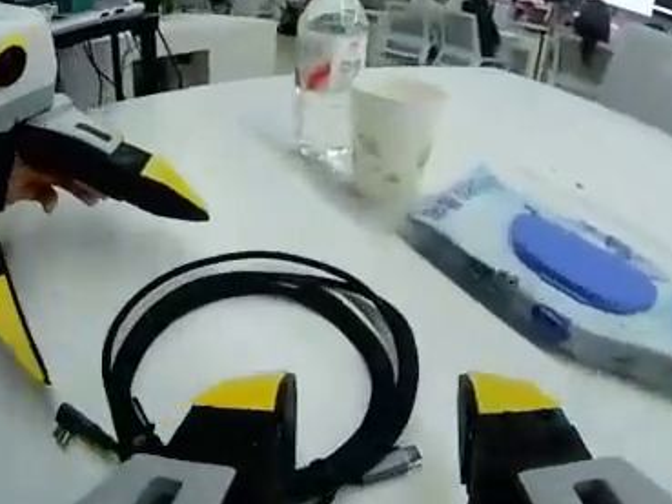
Range to the spot at <126, 388>?
[A] 281 millimeters
[B] 136 millimeters
[C] 582 millimeters
[D] 1204 millimeters
-> [B] 136 millimeters
camera to the spot at <141, 293> distance pls
[A] 308 millimeters
[B] 526 millimeters
[C] 181 millimeters
-> [C] 181 millimeters
What depth does the camera see the spot at <179, 355> at?
[A] 1499 millimeters
[B] 719 millimeters
[C] 165 millimeters
[D] 345 millimeters
-> [C] 165 millimeters
